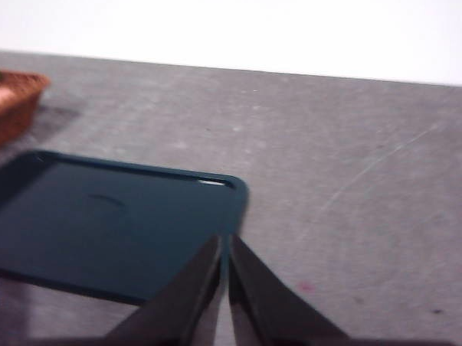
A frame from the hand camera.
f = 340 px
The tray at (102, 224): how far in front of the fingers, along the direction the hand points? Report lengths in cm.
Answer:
16cm
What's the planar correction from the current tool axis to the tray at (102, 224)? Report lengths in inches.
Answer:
left by 4in, down by 4in
